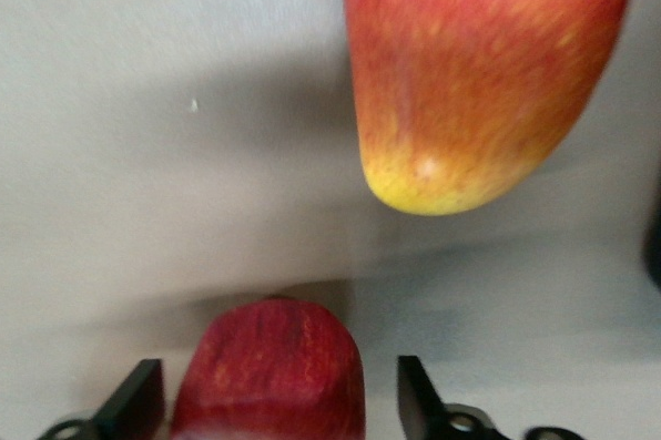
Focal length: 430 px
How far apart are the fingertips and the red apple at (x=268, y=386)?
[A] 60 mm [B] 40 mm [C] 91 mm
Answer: B
